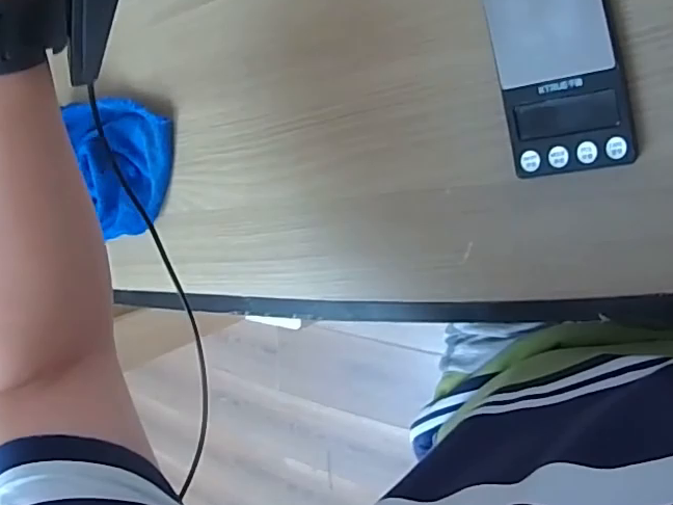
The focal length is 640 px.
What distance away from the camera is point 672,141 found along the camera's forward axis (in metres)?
0.307

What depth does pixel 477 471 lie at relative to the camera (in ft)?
1.046

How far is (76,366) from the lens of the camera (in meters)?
0.318

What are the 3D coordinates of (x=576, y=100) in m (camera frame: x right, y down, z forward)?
(0.130, -0.078, 0.319)

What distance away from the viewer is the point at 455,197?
0.391m

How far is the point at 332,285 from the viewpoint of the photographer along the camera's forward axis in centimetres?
47.1

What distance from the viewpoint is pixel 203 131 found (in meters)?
0.498

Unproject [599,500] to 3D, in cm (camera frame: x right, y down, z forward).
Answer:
(11.6, 11.4, 25.4)

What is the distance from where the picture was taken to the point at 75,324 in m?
0.312

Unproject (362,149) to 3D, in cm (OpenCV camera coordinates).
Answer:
(1.7, -6.9, 42.3)

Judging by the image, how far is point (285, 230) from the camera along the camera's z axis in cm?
47.8

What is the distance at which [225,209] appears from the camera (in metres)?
0.508
